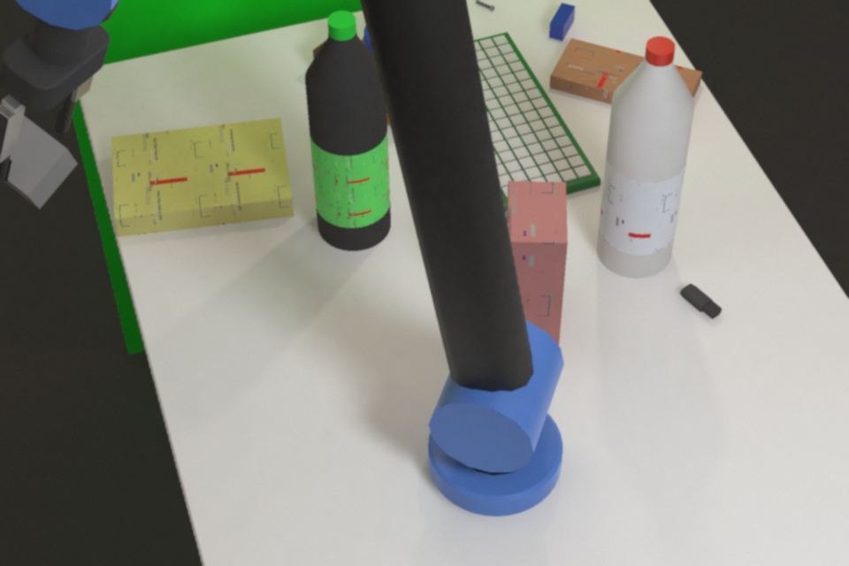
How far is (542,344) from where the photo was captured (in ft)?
5.125

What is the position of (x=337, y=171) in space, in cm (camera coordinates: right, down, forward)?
(-9.8, -12.5, 177.0)

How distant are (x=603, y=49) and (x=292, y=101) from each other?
0.413 meters

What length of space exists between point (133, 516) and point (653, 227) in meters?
1.262

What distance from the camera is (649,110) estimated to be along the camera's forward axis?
5.423 feet

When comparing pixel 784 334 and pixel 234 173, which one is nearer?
pixel 784 334

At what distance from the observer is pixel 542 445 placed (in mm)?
1634

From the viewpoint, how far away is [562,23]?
2100mm

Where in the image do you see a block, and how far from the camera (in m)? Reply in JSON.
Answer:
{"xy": [562, 21], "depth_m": 2.103}

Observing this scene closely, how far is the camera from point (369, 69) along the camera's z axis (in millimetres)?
1694

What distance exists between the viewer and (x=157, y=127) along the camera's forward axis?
79.24 inches

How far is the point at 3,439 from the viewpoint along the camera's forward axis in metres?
2.788

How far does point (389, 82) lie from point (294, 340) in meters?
0.573

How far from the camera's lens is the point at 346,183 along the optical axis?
5.848 ft

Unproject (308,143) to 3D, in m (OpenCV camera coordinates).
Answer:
(-0.147, -0.175, 1.990)

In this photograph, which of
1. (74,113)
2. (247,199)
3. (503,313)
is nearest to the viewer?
(503,313)

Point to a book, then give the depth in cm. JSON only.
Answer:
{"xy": [200, 177], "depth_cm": 190.9}

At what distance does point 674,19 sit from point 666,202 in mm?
1888

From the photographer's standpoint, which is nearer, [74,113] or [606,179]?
[606,179]
